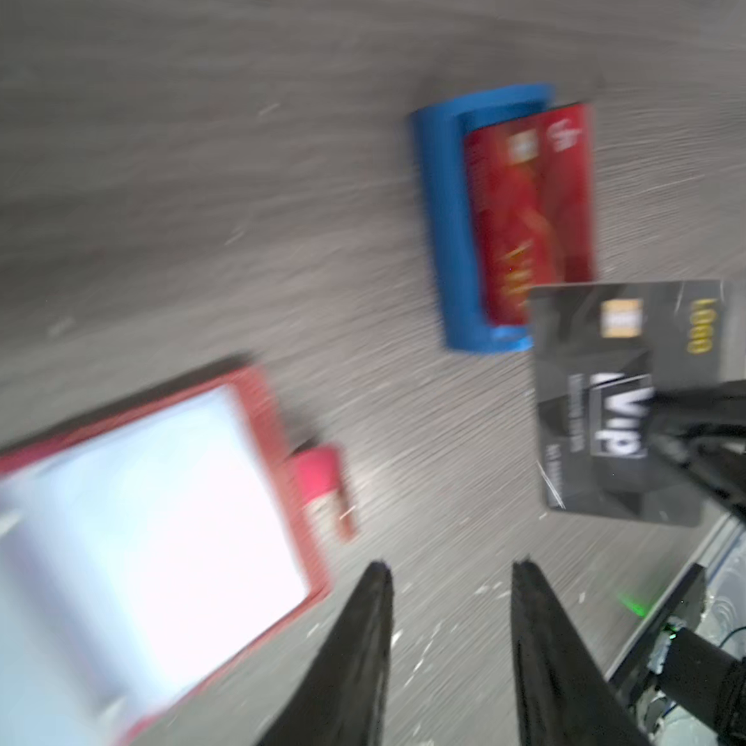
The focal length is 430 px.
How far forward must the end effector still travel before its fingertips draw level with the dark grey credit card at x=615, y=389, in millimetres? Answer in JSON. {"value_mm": 43}
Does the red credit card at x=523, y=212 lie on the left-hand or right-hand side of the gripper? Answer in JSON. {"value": "right"}
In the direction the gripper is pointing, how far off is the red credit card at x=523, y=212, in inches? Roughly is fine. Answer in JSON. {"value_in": 5}
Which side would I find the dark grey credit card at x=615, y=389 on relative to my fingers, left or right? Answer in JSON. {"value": "right"}
